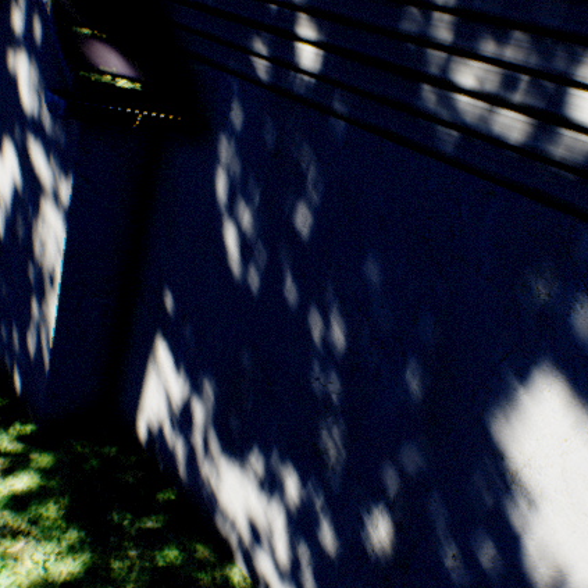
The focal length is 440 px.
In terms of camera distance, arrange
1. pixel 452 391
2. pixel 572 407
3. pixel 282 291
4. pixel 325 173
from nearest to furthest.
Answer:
pixel 572 407 → pixel 452 391 → pixel 325 173 → pixel 282 291

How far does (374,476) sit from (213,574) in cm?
181

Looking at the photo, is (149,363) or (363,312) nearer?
(363,312)

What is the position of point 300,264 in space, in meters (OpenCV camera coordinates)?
(0.06, -0.20, 2.90)

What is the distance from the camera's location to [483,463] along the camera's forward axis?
7.56 feet

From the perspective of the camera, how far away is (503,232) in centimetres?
200

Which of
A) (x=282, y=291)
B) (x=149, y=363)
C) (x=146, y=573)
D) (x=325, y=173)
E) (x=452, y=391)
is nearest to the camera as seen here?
(x=452, y=391)

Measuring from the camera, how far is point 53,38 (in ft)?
10.1

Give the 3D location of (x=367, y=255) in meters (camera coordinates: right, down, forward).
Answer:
(0.44, -0.23, 2.55)

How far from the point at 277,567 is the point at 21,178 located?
3739 millimetres

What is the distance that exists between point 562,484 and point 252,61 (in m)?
3.00

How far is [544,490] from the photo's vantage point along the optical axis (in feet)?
6.94

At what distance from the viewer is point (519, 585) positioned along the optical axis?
2299 millimetres

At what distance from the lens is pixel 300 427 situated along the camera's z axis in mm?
3159

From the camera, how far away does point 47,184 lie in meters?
3.71

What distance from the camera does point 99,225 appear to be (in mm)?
3775

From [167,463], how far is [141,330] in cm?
122

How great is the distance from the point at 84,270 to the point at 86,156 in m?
0.97

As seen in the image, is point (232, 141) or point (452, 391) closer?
point (452, 391)

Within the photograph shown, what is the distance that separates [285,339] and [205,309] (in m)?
0.85

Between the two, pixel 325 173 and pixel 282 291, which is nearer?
pixel 325 173

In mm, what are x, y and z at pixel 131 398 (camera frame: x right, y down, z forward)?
(-1510, 961, 4633)

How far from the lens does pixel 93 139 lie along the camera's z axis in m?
3.36
